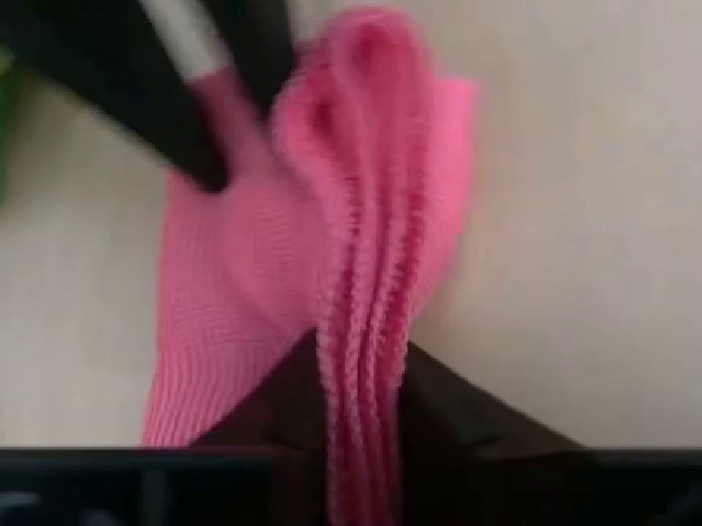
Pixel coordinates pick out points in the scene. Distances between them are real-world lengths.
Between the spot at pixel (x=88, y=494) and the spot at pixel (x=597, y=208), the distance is 10.4 centimeters.
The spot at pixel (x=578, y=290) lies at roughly 10.1 centimeters from the camera.
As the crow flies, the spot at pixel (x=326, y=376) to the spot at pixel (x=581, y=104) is 8.1 centimeters.
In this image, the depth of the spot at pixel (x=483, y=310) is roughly 10.5 centimeters.
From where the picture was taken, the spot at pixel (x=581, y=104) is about 10.8 centimeters away.
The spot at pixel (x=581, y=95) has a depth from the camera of 10.9 centimeters.
